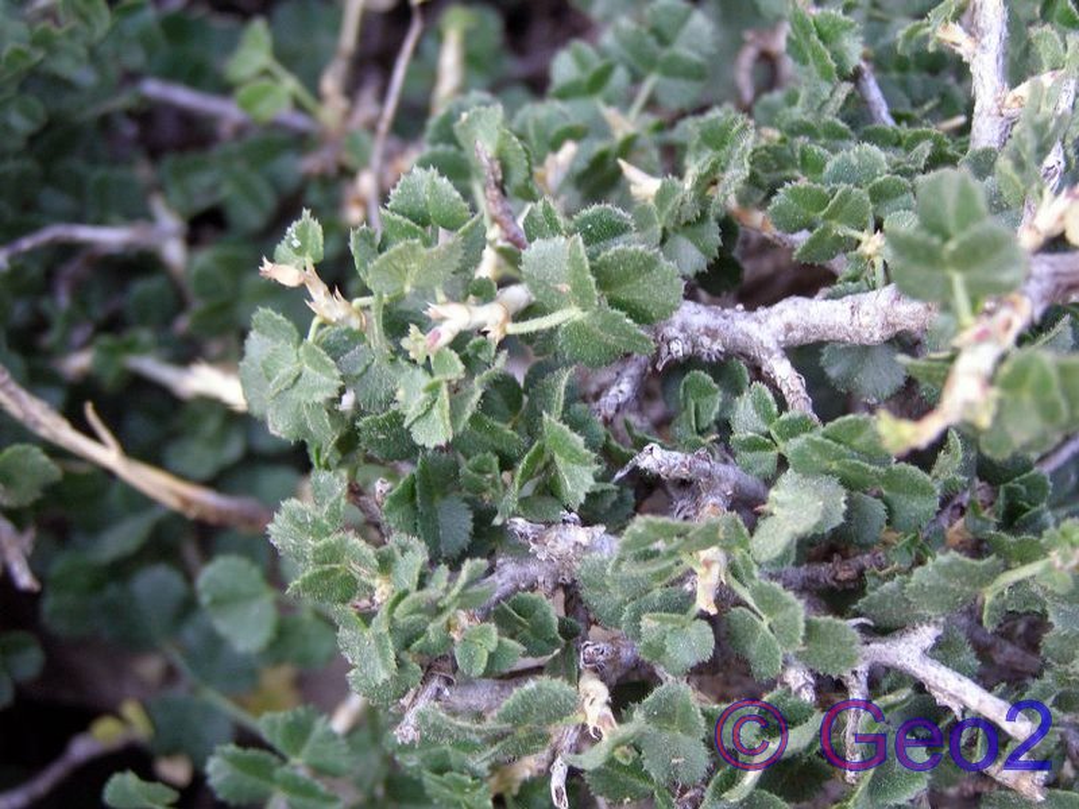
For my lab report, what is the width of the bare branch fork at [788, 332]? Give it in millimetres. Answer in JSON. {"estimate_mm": 11}
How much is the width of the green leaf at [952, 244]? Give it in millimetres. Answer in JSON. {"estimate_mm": 12}
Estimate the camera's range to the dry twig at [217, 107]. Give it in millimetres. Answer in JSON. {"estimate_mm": 267}
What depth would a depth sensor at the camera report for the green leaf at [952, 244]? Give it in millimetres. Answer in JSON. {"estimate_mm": 148}
